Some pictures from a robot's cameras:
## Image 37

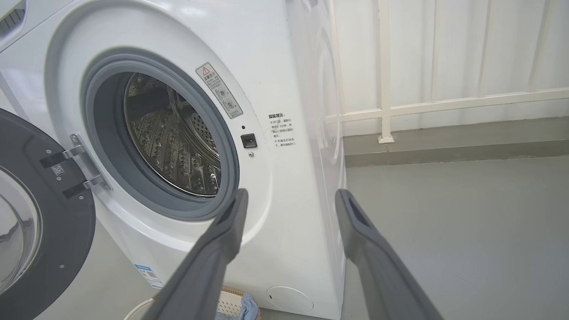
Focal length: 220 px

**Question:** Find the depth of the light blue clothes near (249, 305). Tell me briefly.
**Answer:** Roughly 38 cm.

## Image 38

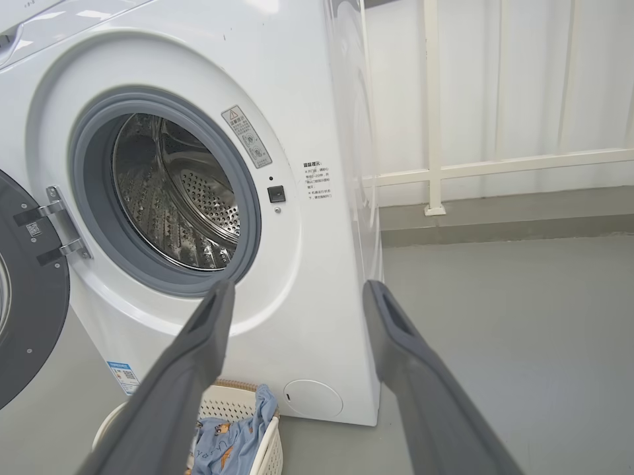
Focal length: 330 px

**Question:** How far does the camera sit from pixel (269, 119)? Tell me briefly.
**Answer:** 35 cm or so.

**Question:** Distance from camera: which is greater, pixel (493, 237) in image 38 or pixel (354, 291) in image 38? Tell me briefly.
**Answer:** Probably pixel (493, 237) in image 38.

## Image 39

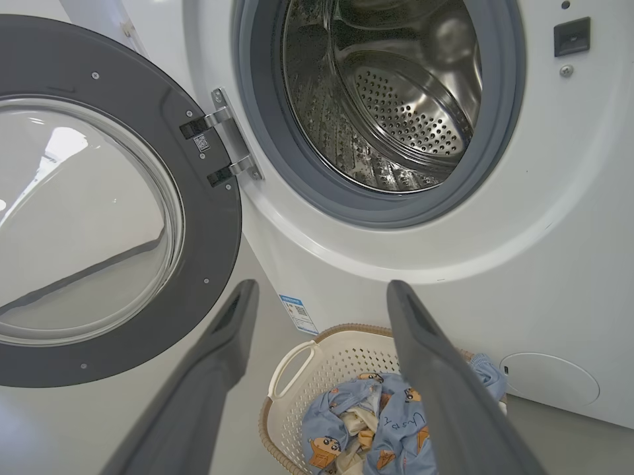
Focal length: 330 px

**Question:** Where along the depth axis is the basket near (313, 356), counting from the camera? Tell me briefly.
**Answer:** 48 cm or so.

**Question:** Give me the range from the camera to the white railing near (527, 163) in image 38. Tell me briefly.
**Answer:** About 106 cm.

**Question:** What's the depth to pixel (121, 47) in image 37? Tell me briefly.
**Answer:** Around 30 cm.

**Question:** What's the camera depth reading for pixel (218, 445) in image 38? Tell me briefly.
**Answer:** Roughly 47 cm from the viewpoint.

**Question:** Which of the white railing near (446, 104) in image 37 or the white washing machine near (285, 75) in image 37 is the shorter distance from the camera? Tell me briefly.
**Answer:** Going with the white washing machine.

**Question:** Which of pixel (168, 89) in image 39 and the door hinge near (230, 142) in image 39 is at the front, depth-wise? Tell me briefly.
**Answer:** The nearer one is pixel (168, 89) in image 39.

